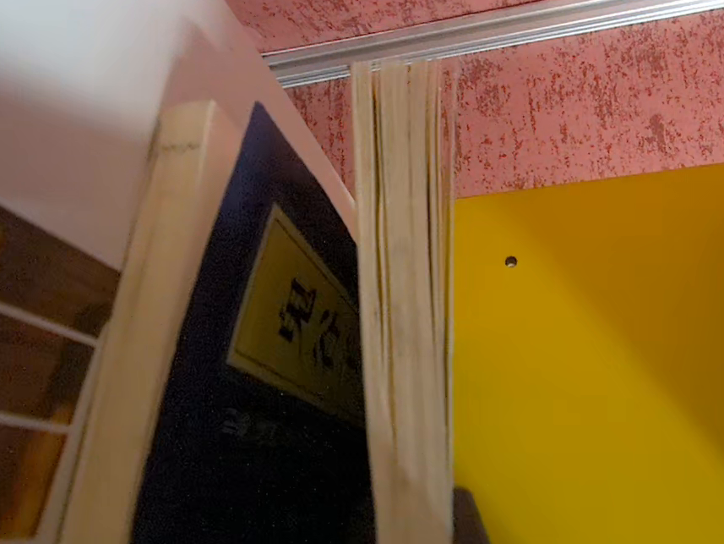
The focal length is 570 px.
Please report the distance between the lens and point x=721, y=137. Roughly is fine.
about 23 inches
Please estimate how far point x=158, y=130 lies from point x=703, y=283. Roughly is fine.
about 9 inches
distance point x=183, y=298 and point x=180, y=456
Roughly is fine.
about 1 inch
